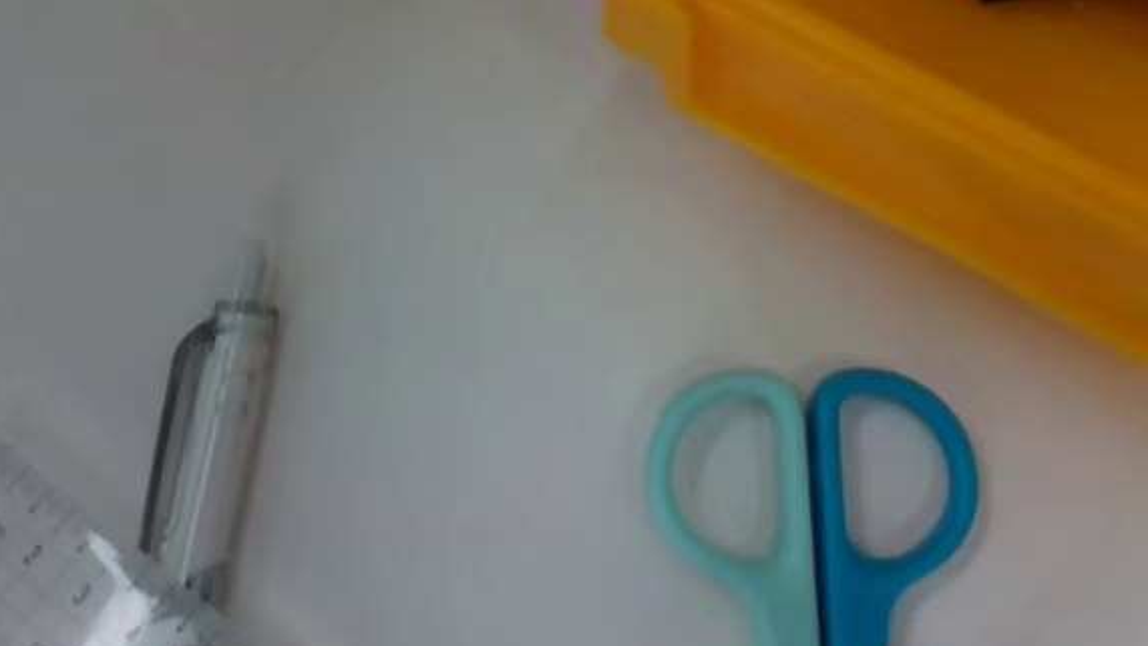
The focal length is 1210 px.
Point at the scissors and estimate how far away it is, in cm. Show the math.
Location: (819, 598)
Opposite edges: (678, 553), (953, 553)
Size in pixels = 953 - 678 = 275 px
Physical size ≈ 4.4 cm
Distance from the camera = focal length × physical size / size in pixels = 1210 × 4.4 / 275 = 19.4 cm
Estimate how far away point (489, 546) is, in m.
0.20
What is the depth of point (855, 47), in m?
0.16
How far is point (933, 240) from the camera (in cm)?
18.6
